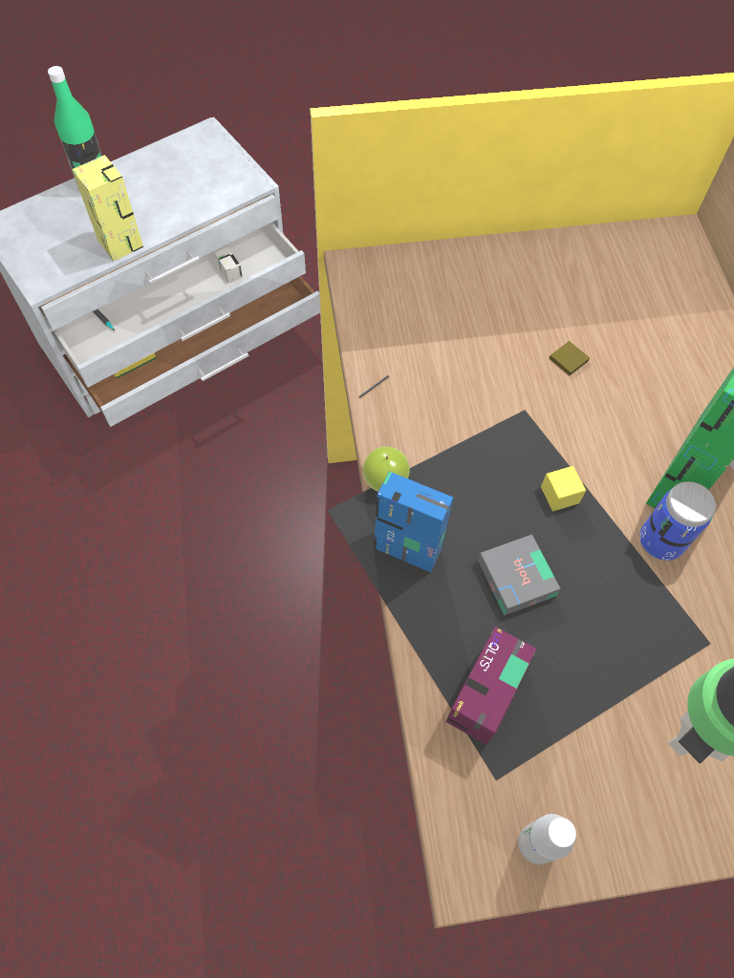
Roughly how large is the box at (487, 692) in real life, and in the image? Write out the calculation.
Actual span ≈ 13.8 cm
Edges: (466, 733), (516, 638)
Span in the image = √((516 − 466)² + (733 − 638)²) = 107 px
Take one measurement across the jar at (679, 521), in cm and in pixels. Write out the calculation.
Actual span ≈ 6.6 cm
Edges: (659, 504), (696, 537)
Span in the image = √((696 − 659)² + (537 − 504)²) = 50 px
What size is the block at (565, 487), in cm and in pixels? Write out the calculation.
Actual span ≈ 5.7 cm
Edges: (544, 494), (581, 482)
Span in the image = √((581 − 544)² + (494 − 482)²) = 39 px
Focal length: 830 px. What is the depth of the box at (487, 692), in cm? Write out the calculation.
Distance = focal length × actual span / span in the image = 830 × 13.8 / 107 = 107.0 cm
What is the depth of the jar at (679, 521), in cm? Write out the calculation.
Distance = focal length × actual span / span in the image = 830 × 6.6 / 50 = 109.6 cm
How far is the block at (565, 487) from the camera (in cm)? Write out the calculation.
Distance = focal length × actual span / span in the image = 830 × 5.7 / 39 = 121.3 cm
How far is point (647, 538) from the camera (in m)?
1.19
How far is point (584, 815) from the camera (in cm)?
104.4
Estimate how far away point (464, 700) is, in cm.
103.2
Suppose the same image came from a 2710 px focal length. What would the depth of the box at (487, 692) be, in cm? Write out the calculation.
Distance = focal length × actual span / span in the image = 2710 × 13.8 / 107 = 349.5 cm
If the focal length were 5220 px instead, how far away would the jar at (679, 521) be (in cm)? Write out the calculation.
Distance = focal length × actual span / span in the image = 5220 × 6.6 / 50 = 689.0 cm
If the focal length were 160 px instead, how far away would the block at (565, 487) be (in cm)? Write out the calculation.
Distance = focal length × actual span / span in the image = 160 × 5.7 / 39 = 23.4 cm
